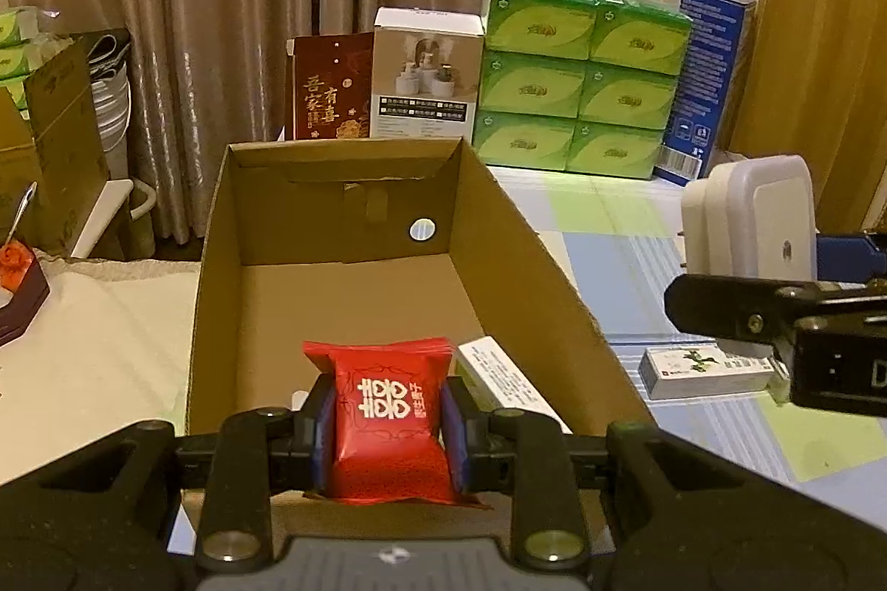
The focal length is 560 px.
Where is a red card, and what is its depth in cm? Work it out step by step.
Pixel: (331, 88)
Endpoints: (288, 85), (370, 87)
Apparent span = sqrt((370 - 288)**2 + (87 - 85)**2) = 82 px
Physical span ~ 10.1 cm
Depth = focal length * physical span / apparent span = 560 * 10.1 / 82 = 69.0 cm
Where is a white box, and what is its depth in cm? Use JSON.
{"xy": [427, 73], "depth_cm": 64.7}
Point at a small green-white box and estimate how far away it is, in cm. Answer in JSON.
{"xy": [704, 372], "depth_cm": 40.3}
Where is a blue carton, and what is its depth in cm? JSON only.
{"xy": [711, 80], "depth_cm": 63.0}
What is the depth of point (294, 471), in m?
0.097
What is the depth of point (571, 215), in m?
0.641
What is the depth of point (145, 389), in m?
0.716
